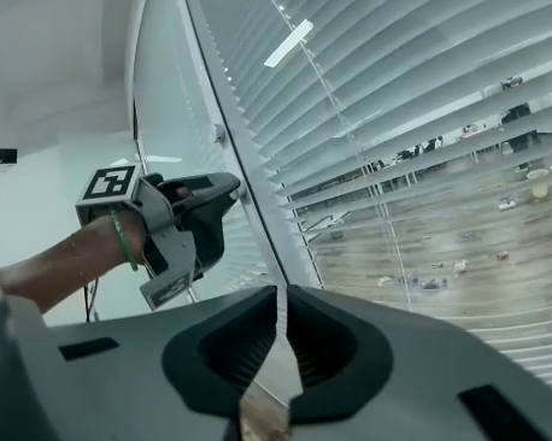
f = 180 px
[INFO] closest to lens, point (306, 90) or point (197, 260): point (306, 90)
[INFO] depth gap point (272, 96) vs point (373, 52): 10.0 cm
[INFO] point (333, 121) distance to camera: 16.9 cm
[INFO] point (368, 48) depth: 11.3 cm
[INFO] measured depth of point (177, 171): 59.9 cm
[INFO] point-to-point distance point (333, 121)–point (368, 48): 8.0 cm
